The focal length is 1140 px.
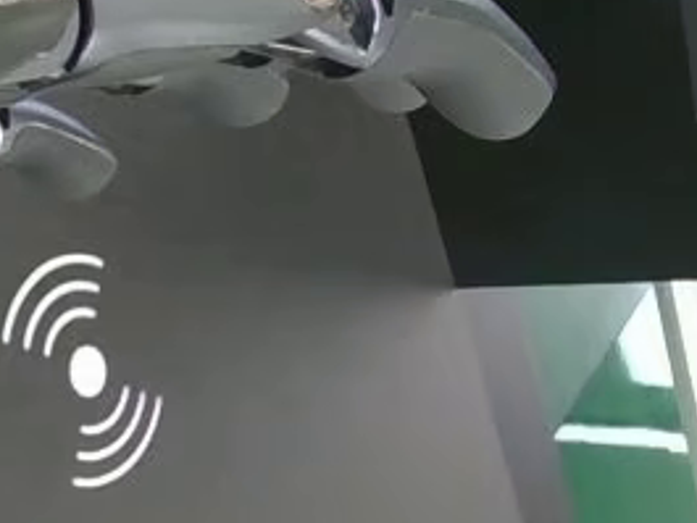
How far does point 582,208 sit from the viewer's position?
34.7 cm

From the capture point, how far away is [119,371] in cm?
26.2

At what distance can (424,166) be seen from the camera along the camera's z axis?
0.372 meters

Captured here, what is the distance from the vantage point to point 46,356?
0.243 metres
